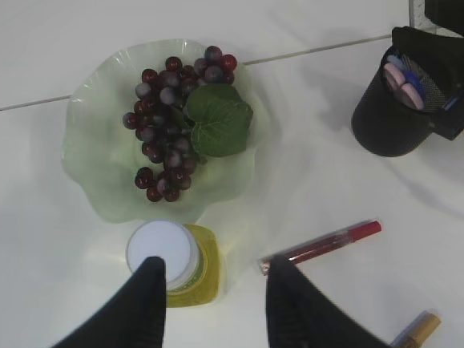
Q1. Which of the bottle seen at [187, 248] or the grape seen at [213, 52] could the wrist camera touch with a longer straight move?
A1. the grape

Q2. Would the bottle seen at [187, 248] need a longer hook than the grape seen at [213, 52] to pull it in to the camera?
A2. no

